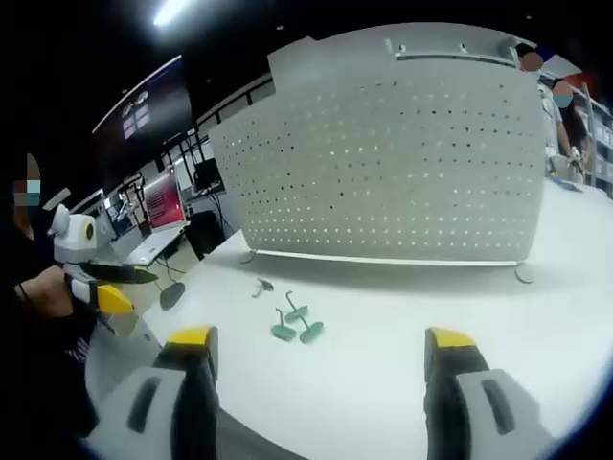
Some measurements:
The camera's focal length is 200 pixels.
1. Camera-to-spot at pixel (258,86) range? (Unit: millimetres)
3142 millimeters
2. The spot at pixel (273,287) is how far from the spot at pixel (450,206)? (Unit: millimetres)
378 millimeters
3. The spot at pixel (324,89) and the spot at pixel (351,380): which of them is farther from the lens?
the spot at pixel (324,89)
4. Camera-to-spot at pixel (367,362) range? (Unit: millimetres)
229 millimeters
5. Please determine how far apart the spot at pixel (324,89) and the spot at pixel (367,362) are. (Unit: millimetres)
419 millimeters
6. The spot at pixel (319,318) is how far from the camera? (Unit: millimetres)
321 millimeters
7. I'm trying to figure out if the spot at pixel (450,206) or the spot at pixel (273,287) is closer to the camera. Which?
the spot at pixel (450,206)
